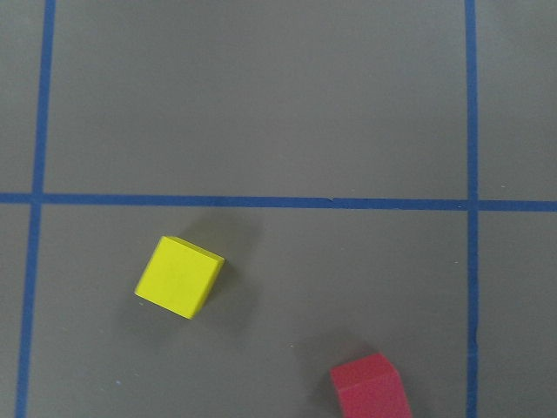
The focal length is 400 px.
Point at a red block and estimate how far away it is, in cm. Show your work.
Position in the image: (370, 393)
Edges: (338, 403), (402, 382)
Size in the image = √((402 - 338)² + (403 - 382)²) = 67 px
Actual size ≈ 5.4 cm
Distance = focal length × actual size / size in the image = 400 × 5.4 / 67 = 32.2 cm
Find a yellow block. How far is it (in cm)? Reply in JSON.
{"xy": [178, 277], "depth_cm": 31.7}
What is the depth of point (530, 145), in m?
0.382
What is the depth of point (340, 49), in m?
0.383
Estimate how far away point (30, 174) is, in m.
0.369
